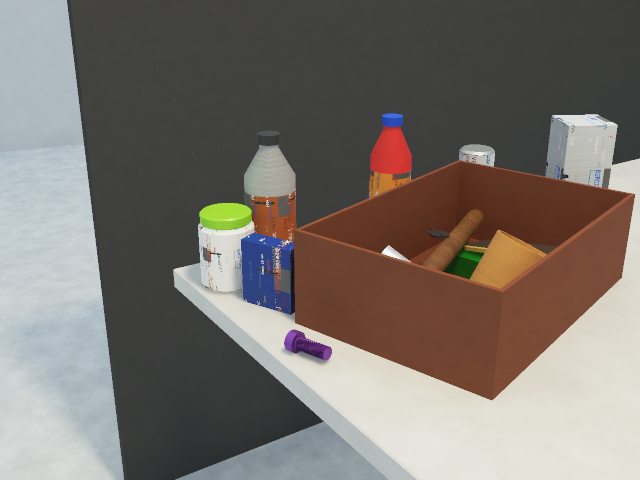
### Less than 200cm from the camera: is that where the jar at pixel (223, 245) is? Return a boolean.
True

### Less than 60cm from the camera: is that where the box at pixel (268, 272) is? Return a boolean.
False

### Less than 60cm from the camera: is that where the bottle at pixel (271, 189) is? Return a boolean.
False

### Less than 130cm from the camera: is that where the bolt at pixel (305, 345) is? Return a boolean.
True

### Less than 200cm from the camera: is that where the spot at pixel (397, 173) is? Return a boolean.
True

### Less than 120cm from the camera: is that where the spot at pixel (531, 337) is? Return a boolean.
True

